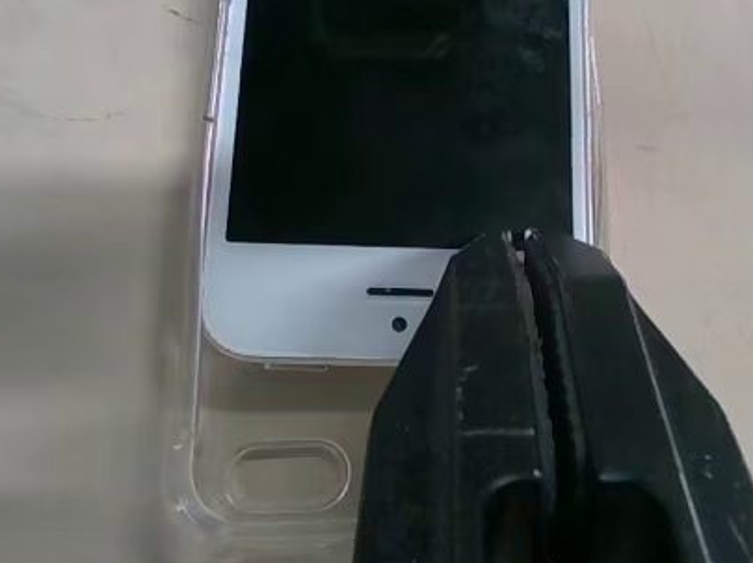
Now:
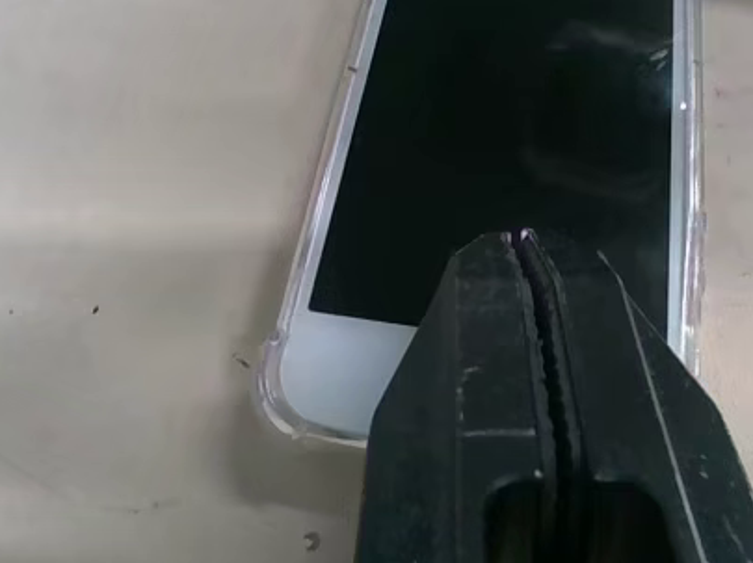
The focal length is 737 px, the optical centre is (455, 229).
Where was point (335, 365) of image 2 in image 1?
moved
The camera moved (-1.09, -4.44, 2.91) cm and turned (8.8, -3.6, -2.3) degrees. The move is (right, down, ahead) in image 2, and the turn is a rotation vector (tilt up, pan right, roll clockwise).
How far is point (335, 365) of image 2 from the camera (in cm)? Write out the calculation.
Match in image 1: it moved, so can't triangulate
Estimated depth ≈ 9.6 cm
